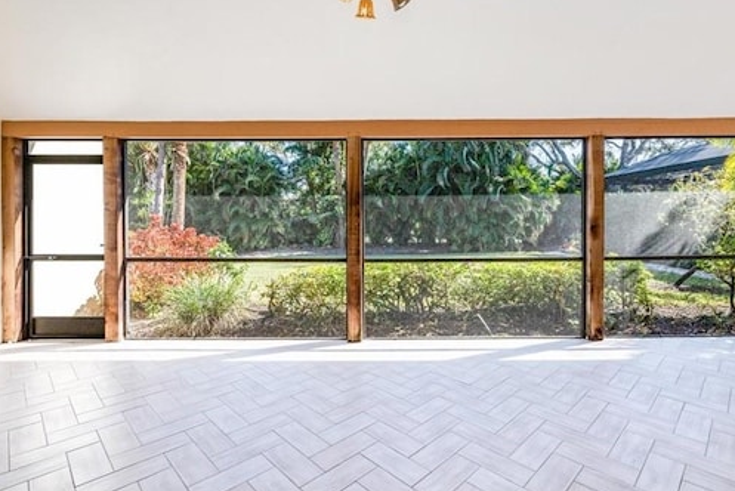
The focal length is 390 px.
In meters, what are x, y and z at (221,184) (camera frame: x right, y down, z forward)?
(-1.64, -0.71, 4.47)

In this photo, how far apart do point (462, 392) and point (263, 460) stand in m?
1.49

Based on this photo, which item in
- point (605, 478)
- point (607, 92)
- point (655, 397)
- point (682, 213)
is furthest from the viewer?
point (682, 213)

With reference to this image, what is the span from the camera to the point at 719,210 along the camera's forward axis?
4219mm

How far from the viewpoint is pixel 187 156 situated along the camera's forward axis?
4433mm

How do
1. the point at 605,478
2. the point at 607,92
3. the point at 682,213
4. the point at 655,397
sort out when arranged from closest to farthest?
1. the point at 605,478
2. the point at 655,397
3. the point at 607,92
4. the point at 682,213

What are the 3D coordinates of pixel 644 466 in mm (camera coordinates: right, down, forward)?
(1489, 1178, 2134)

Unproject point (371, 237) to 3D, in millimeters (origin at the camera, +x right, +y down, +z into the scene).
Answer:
(57, -108, 4388)

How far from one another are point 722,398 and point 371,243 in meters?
3.18

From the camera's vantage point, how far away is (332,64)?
10.8 ft

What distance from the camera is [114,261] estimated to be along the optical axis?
4.31 meters

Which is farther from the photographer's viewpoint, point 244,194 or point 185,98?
point 244,194

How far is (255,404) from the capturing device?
294cm

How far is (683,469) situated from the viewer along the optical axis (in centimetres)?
210

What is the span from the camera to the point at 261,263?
455 cm

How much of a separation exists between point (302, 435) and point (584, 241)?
3.47 m

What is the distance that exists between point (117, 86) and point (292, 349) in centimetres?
295

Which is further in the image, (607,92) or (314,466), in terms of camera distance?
(607,92)

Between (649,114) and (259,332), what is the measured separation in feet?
15.6

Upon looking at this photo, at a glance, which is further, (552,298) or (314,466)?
(552,298)

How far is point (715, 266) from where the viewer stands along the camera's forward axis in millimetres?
4307

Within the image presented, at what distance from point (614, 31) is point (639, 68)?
1.94 feet

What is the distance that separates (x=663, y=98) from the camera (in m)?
3.55
